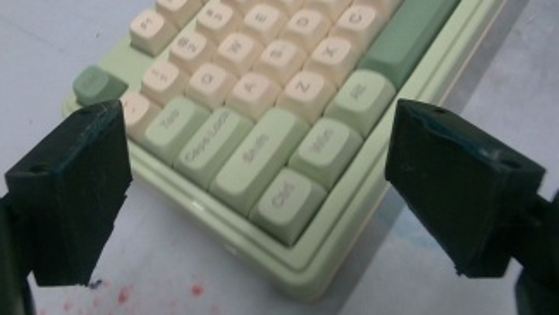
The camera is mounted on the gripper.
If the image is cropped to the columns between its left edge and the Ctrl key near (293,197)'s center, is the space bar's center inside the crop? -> no
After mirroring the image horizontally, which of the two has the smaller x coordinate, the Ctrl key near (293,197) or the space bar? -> the space bar
